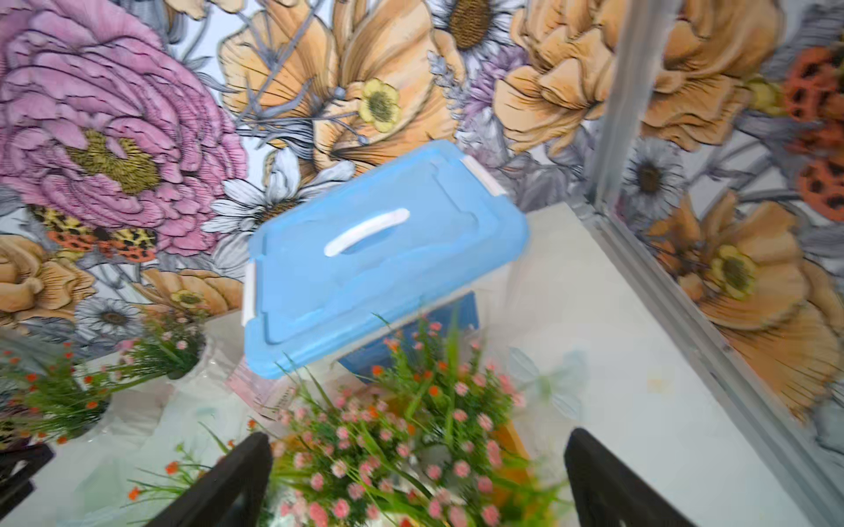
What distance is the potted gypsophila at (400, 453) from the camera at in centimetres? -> The potted gypsophila at (400, 453) sits about 24.4 cm away.
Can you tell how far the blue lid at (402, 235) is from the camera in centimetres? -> Roughly 33.5 cm.
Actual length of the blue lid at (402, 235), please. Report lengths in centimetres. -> Maybe 30.5 cm.
